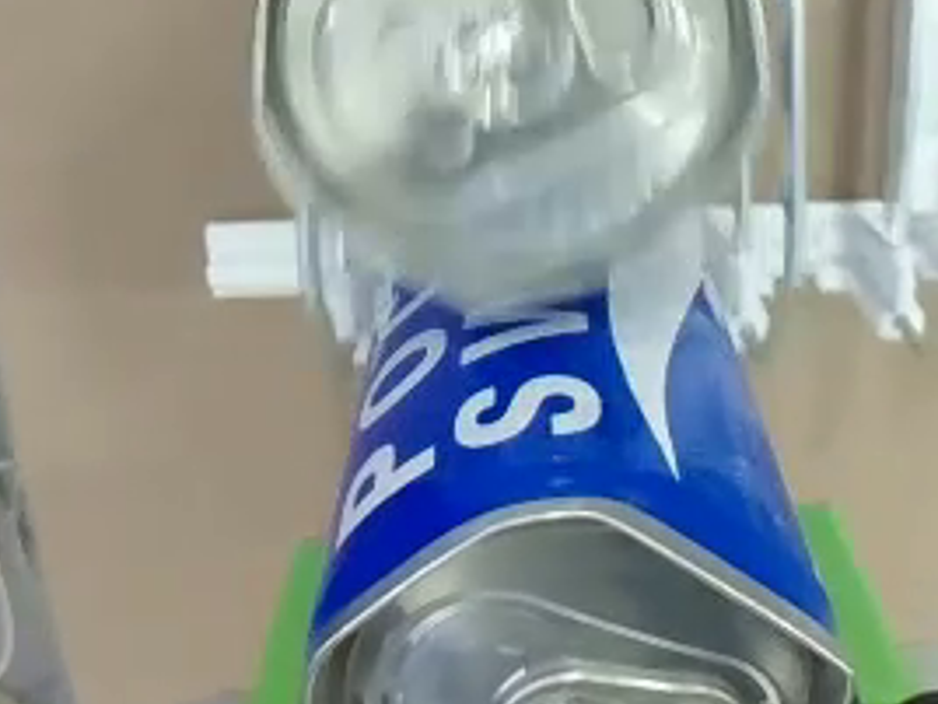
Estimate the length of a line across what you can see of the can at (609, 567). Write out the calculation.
Actual span ≈ 4.6 cm
Opposite edges: (312, 627), (800, 529)
Span in pixels = sqrt((800 - 312)^2 + (627 - 529)^2) = 498 px
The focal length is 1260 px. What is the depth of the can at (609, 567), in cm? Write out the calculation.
Distance = focal length * actual span / span in pixels = 1260 * 4.6 / 498 = 11.6 cm
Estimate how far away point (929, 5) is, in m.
0.258
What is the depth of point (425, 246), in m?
0.127
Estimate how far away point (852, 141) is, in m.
0.274
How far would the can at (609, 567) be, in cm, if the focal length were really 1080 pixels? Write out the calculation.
Distance = focal length * actual span / span in pixels = 1080 * 4.6 / 498 = 10.0 cm
